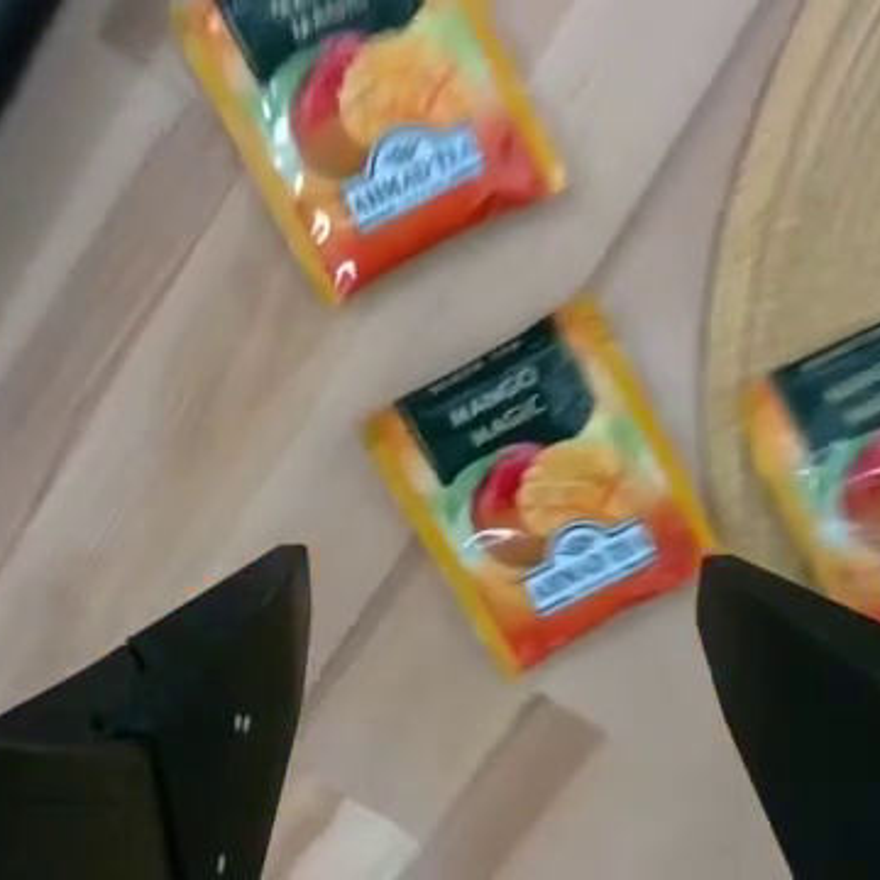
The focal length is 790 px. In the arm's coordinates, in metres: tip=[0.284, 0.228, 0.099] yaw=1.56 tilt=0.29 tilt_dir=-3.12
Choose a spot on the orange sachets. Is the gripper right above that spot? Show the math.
Orange sachets: pixel (539, 477)
Where the gripper would land: (491, 505)
Offset right in the picture ≈ 0.012 m
Offset up in the picture ≈ 0.007 m
Picture right, in the arm's axes = (cos(yaw), sin(yaw)) = (cos(1.56), sin(1.56)) = (0.011, 1.000)
Picture up, in the arm's axes = (-sin(yaw), cos(yaw)) = (-1.000, 0.011)
Move = offset right · picture right + offset up · picture up = 0.012 · (0.011, 1.000) + 0.007 · (-1.000, 0.011) = (-0.007, 0.012) m
Goal = tip + move = (0.284, 0.228) + (-0.007, 0.012) = (0.277, 0.240) m
Distance to move = √((-0.007)² + 0.012²) = 0.014 m
Lined up (within 0.02 m)? 0.014 < 0.02, so yes
